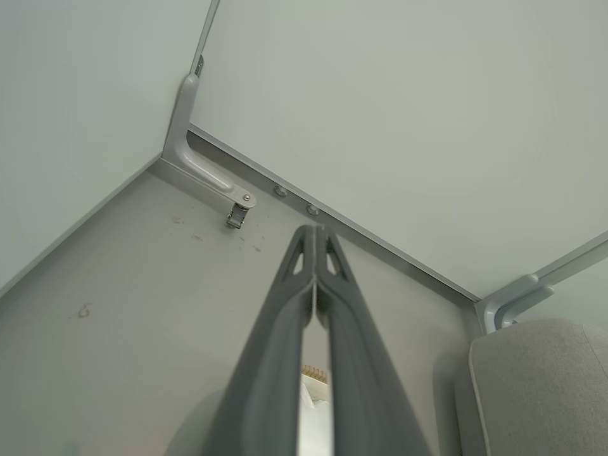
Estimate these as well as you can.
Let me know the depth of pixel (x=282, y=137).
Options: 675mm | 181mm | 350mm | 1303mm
675mm
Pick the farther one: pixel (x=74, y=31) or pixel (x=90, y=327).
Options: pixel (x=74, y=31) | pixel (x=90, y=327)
pixel (x=90, y=327)
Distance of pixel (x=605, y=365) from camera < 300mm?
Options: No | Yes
No
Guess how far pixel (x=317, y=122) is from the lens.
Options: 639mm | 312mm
639mm
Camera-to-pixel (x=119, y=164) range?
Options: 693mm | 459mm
459mm
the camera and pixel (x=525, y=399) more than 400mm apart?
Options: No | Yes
Yes
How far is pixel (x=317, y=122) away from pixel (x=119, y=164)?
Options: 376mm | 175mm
376mm
